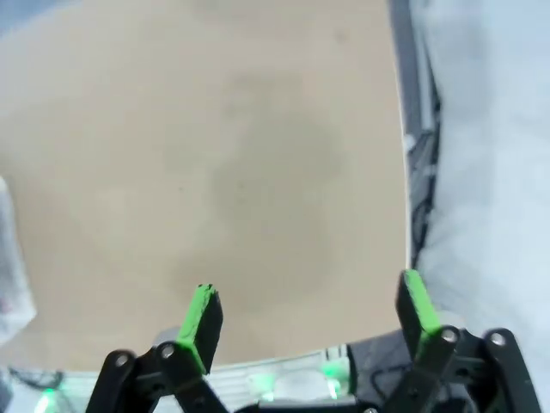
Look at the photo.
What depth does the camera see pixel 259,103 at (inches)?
13.5
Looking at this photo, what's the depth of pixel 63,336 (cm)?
37.4
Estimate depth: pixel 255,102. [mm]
343
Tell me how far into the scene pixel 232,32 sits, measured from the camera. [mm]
325
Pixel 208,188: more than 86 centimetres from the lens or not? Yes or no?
no
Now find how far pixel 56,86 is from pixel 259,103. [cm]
27.3
